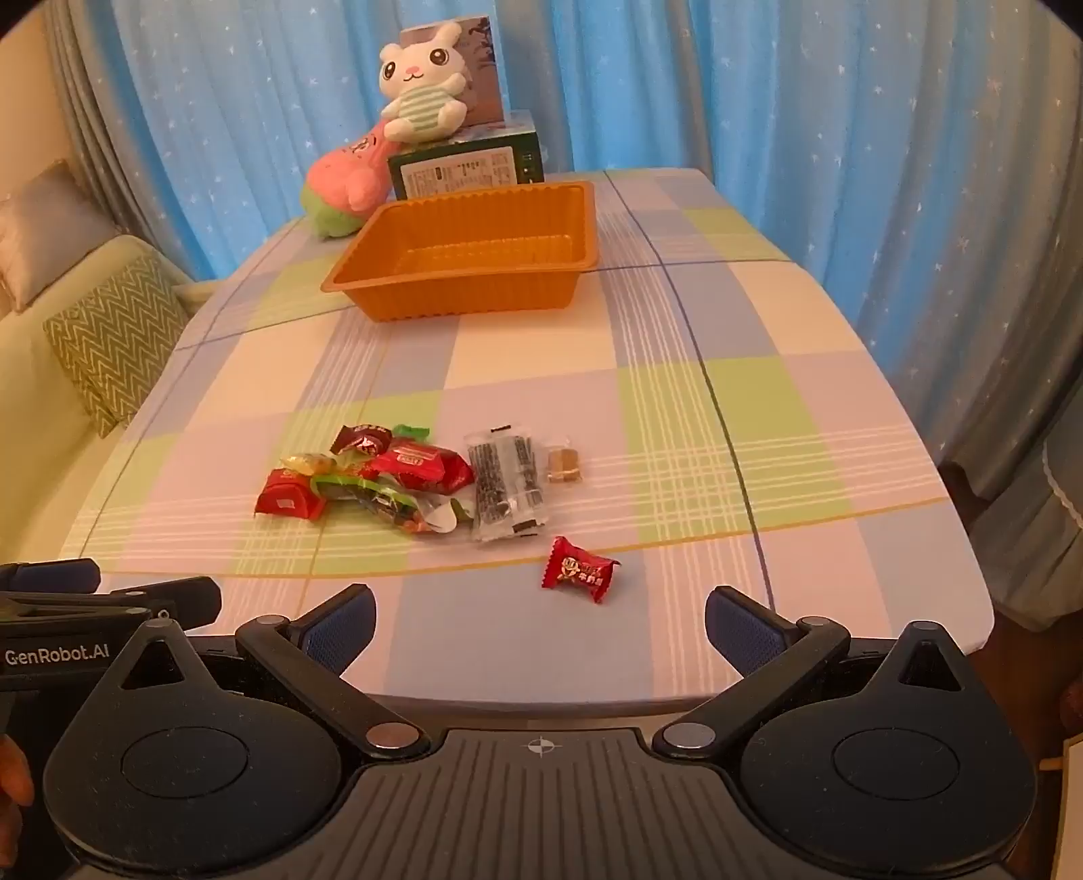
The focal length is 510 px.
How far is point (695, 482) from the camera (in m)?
0.327
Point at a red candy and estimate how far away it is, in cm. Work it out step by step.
Pixel: (569, 563)
Edge pixels: (548, 559), (608, 587)
Span in pixels = sqrt((608 - 548)^2 + (587 - 559)^2) = 66 px
Real span ≈ 3.7 cm
Depth = focal length * real span / span in pixels = 510 * 3.7 / 66 = 28.6 cm
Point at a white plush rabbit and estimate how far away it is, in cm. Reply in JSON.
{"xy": [423, 78], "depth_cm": 51.4}
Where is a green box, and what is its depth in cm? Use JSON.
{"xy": [479, 157], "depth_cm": 57.3}
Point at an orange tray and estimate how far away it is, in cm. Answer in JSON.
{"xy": [505, 248], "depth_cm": 57.3}
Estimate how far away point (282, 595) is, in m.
0.303
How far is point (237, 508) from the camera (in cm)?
35.8
